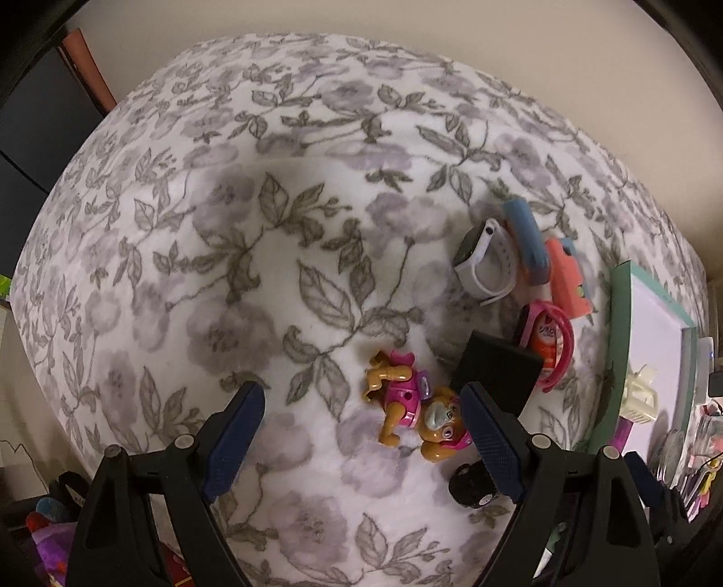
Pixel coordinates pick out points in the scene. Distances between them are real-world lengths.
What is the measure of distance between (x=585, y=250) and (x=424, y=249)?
0.585ft

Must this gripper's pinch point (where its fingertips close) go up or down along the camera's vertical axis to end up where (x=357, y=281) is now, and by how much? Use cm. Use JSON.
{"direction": "up", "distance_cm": 5.5}

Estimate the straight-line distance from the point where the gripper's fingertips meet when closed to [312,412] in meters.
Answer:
0.06

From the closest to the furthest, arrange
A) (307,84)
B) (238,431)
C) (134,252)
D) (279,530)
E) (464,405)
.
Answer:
(238,431)
(464,405)
(279,530)
(134,252)
(307,84)

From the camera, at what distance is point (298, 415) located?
0.17 m

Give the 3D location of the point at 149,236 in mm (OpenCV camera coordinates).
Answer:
(-199, -70, 200)

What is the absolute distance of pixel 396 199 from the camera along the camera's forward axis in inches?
8.29

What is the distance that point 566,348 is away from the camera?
0.520 ft

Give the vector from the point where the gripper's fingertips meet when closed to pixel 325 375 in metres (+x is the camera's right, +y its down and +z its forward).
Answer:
(-0.023, 0.009, 0.049)

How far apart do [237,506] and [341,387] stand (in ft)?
0.42

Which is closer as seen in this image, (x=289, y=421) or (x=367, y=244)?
(x=289, y=421)

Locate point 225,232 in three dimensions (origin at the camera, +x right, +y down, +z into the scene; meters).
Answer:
(-0.109, -0.063, 0.201)

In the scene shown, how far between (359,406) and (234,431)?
4.17 inches

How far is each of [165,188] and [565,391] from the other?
0.41 meters

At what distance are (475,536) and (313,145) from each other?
36.5 centimetres

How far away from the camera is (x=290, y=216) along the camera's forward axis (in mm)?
205

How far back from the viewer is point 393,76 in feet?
0.84

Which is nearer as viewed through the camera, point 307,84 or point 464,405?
point 464,405

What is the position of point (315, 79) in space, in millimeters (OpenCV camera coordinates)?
(-55, -286, 253)

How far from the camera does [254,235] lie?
0.658 ft

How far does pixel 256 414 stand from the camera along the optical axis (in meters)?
0.10

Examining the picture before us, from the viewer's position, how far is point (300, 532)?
0.15 m

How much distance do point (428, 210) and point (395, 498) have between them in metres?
0.22

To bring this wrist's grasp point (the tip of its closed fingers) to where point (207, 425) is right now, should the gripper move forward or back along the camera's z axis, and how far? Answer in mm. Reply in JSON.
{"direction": "back", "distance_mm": 53}

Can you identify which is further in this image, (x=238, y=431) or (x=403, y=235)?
(x=403, y=235)

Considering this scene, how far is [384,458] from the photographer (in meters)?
0.17

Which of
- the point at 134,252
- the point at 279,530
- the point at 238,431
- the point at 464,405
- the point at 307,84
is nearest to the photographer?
the point at 238,431
